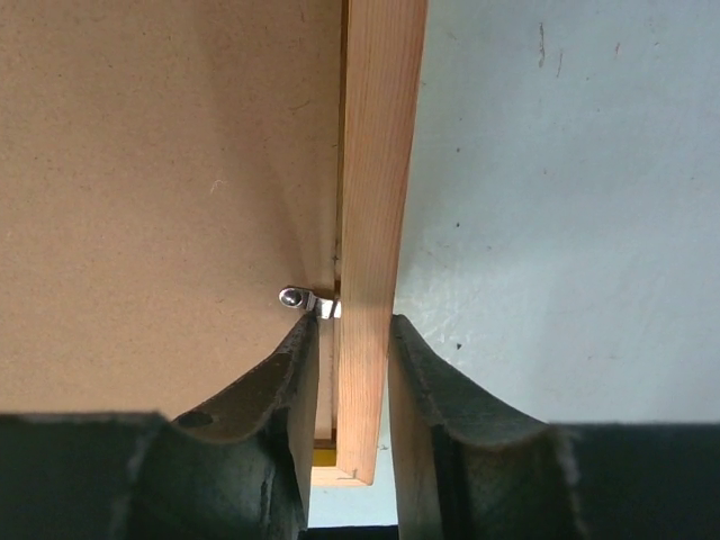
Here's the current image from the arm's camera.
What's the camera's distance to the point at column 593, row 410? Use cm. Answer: approx. 19.5cm
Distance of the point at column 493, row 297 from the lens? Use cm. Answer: approx. 16.0cm
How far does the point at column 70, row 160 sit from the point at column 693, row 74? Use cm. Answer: approx. 15.9cm
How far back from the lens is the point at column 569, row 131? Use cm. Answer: approx. 12.7cm
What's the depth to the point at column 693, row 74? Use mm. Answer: approx. 118mm
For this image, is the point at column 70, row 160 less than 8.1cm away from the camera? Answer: nope
